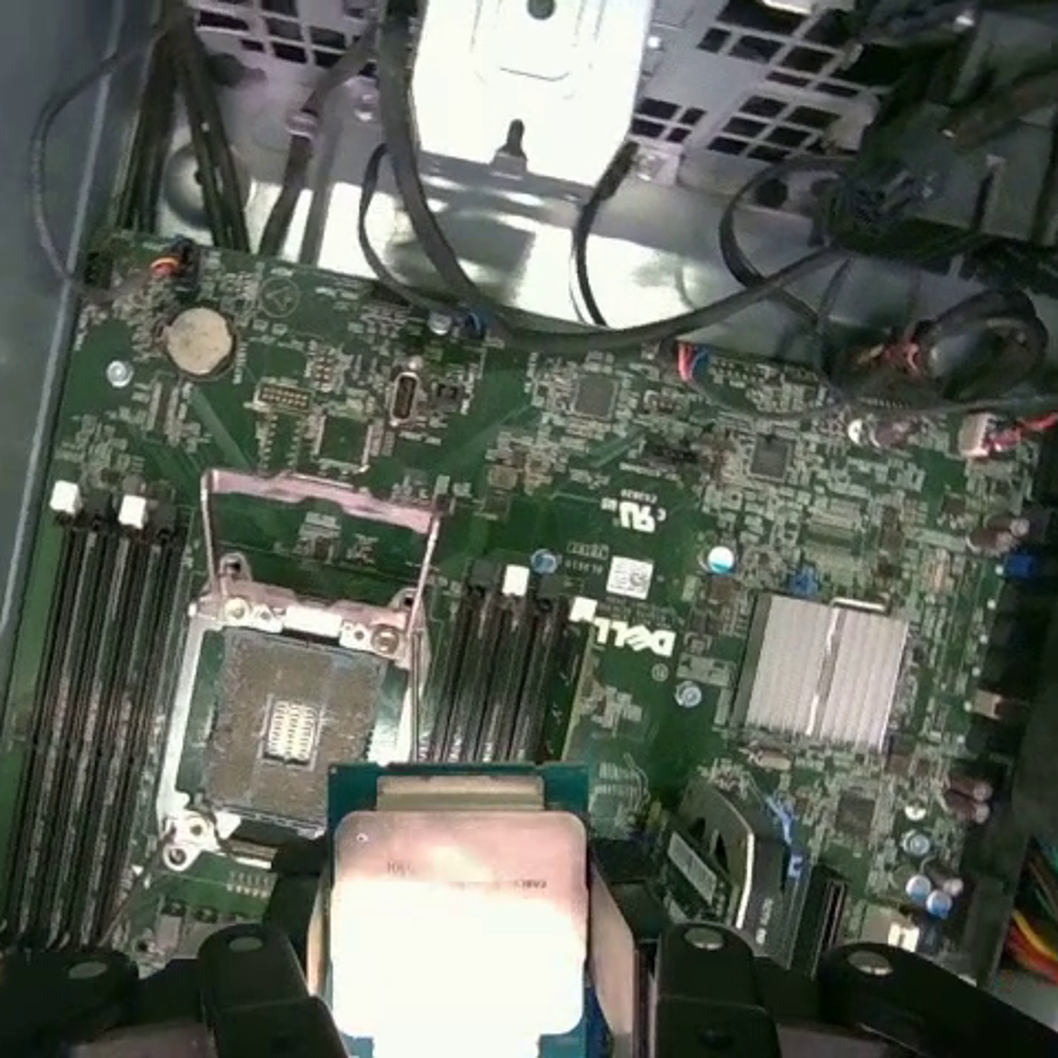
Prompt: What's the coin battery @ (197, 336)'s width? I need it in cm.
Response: About 2.2 cm

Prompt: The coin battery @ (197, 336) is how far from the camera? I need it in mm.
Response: About 265 mm

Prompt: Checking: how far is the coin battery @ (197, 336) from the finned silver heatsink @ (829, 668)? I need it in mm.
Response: About 219 mm

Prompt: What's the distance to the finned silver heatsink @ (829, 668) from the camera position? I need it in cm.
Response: About 26.7 cm

